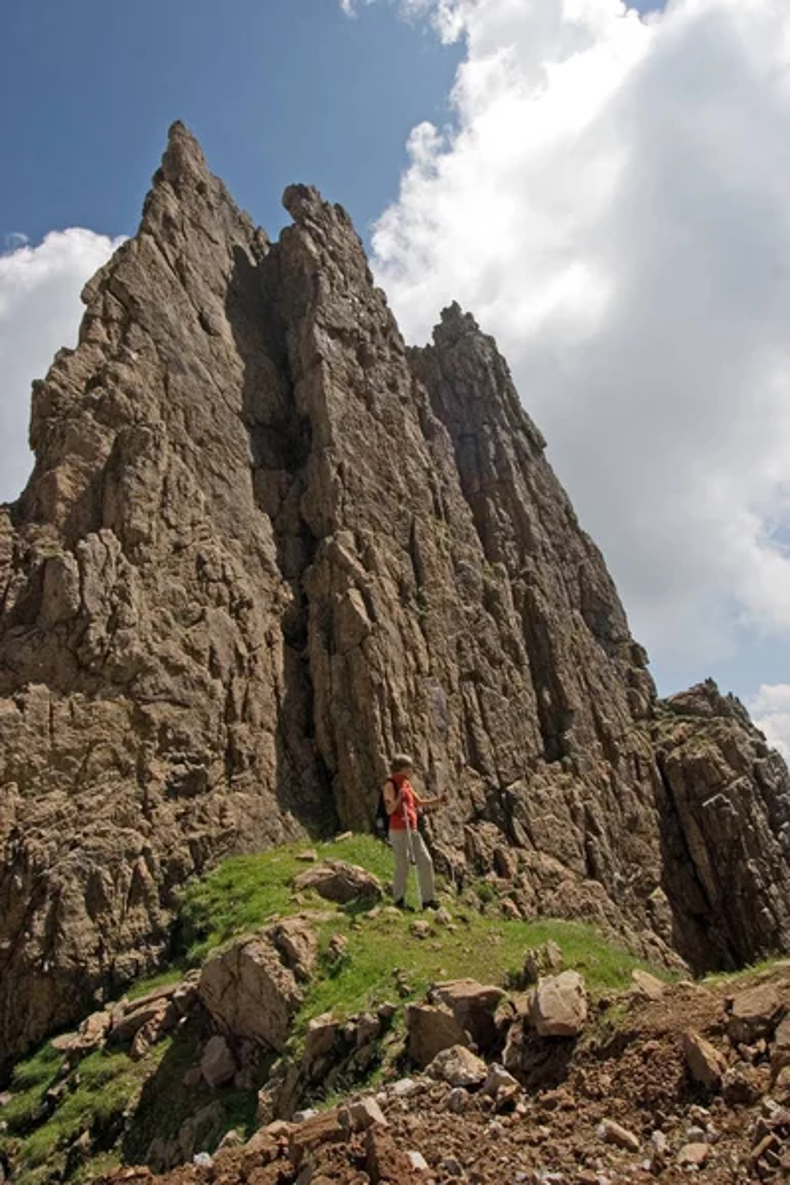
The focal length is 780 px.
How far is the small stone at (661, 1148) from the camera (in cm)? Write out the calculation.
Endpoints: (659, 1130), (662, 1166)
Actual size ≈ 28.6 cm
Size in pixels = sqrt((662 - 659)^2 + (1166 - 1130)^2) = 36 px
Depth = focal length * actual size / size in pixels = 780 * 28.6 / 36 = 619.7 cm
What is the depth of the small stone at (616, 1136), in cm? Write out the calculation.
Endpoints: (598, 1129), (640, 1145)
Actual size ≈ 37.1 cm
Size in pixels = sqrt((640 - 598)^2 + (1145 - 1129)^2) = 45 px
Depth = focal length * actual size / size in pixels = 780 * 37.1 / 45 = 643.1 cm
